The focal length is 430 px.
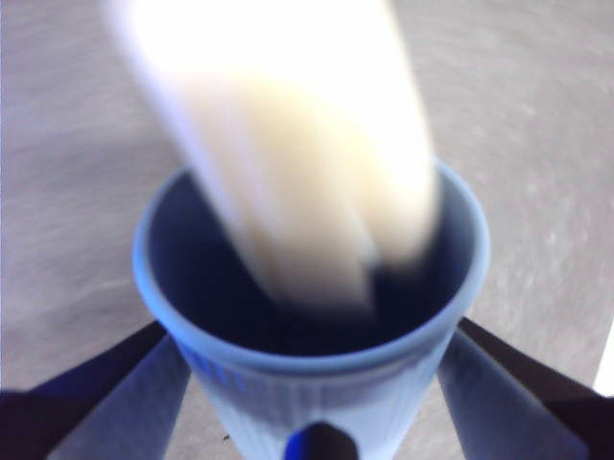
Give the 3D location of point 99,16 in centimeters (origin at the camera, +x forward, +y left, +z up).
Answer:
(15.7, 7.8, 7.7)

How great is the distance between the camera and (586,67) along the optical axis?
15.94 inches

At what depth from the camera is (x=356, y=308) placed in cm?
14.4

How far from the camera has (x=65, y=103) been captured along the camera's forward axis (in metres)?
0.156

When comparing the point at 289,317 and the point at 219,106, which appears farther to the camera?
the point at 219,106

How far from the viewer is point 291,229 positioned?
0.456 feet

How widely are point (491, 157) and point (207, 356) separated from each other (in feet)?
1.056

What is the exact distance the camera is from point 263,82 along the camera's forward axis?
0.669 ft

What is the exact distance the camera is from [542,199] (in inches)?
16.43

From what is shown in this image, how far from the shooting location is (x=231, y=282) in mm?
133

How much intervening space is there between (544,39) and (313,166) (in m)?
0.282

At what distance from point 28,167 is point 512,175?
0.347 m

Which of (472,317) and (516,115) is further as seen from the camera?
(472,317)

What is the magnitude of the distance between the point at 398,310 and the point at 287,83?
128 millimetres

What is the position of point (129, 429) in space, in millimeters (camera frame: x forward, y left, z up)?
(87, 37, -40)

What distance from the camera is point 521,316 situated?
46.2 cm

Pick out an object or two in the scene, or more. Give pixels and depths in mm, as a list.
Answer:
- cup (317,382): 69 mm

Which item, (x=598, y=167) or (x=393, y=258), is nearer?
(x=393, y=258)
